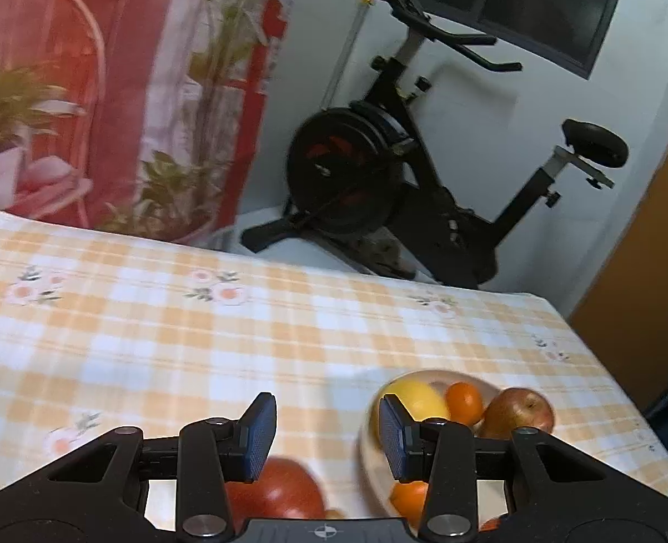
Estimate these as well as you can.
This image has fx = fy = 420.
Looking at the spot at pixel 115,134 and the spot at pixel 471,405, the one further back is the spot at pixel 115,134.
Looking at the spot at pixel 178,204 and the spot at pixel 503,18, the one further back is the spot at pixel 503,18.
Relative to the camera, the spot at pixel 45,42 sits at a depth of thirty-nine centimetres.
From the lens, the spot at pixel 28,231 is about thirty-nine centimetres away.
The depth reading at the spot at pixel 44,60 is forty centimetres.
